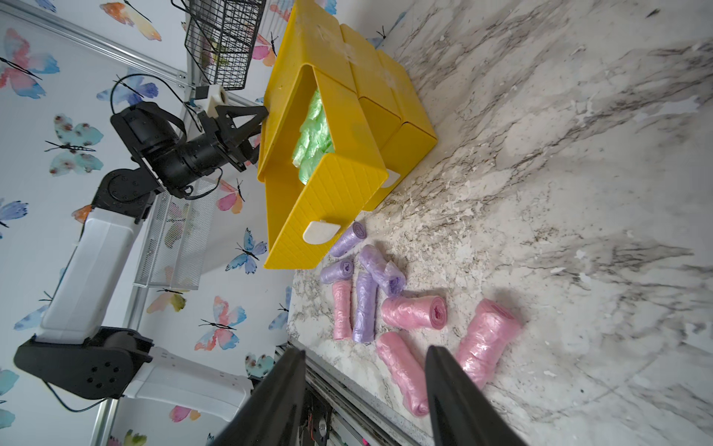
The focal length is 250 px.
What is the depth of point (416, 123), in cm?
36.2
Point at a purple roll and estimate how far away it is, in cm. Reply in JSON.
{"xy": [355, 234], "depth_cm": 49.3}
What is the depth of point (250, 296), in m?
0.816
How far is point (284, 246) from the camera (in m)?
0.285
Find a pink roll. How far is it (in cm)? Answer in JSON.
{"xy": [407, 313], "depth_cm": 33.5}
